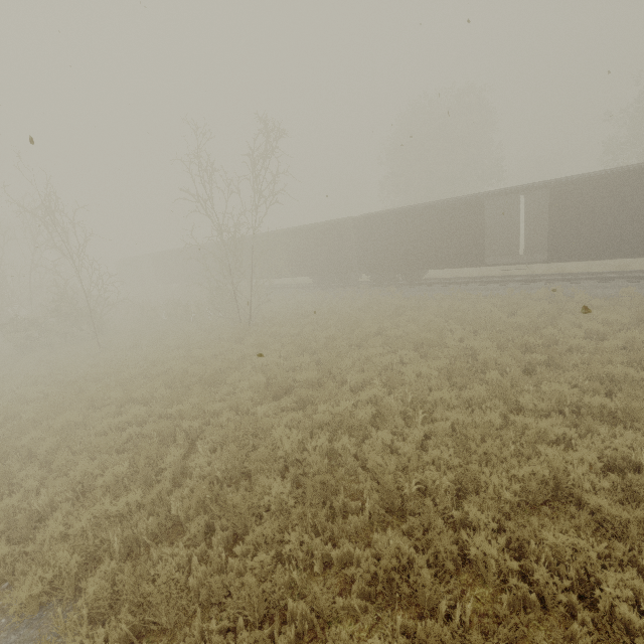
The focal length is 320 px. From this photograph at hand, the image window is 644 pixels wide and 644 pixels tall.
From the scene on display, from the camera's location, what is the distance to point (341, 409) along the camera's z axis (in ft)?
25.1

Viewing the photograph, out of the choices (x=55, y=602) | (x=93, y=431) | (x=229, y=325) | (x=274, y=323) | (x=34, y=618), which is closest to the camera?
(x=55, y=602)

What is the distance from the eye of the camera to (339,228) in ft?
72.7

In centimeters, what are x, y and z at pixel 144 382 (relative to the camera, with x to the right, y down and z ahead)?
(-605, 207, 1097)

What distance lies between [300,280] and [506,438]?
31.8 metres

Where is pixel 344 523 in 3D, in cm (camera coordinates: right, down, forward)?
(36, 323, 516)

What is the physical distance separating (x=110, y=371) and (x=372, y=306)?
12.6 metres

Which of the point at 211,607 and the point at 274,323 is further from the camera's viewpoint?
the point at 274,323

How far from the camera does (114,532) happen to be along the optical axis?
5008mm

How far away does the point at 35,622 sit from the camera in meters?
4.33

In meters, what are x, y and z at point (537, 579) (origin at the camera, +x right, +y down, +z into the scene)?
(2.58, 3.08, 3.85)

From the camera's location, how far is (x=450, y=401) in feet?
23.9

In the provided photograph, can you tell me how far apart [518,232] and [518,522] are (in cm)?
1865

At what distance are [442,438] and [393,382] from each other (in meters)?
2.34

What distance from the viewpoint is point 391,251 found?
20391 mm

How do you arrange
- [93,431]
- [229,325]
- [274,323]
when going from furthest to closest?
[229,325]
[274,323]
[93,431]

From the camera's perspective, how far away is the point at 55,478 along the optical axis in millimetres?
7148

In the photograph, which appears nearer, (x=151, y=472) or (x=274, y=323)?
(x=151, y=472)

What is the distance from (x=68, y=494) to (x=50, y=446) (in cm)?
240

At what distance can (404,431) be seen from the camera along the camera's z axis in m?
6.89

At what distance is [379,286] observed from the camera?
2252 cm

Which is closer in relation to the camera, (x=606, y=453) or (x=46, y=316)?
(x=606, y=453)
